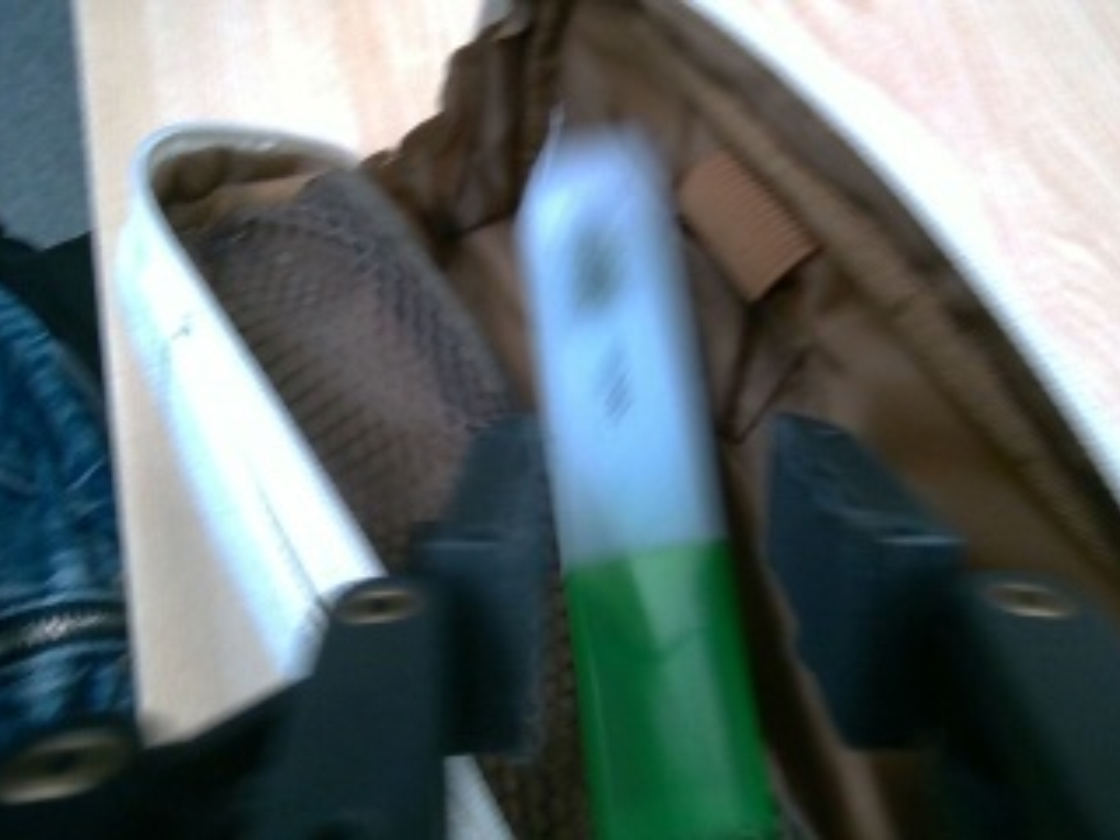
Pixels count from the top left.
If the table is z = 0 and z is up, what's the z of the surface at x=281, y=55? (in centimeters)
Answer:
0.0 centimetres
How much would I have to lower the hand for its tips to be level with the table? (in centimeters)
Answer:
8.9 centimetres
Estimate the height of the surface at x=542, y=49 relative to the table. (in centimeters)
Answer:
6.6 centimetres
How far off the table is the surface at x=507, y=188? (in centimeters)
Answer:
2.4 centimetres
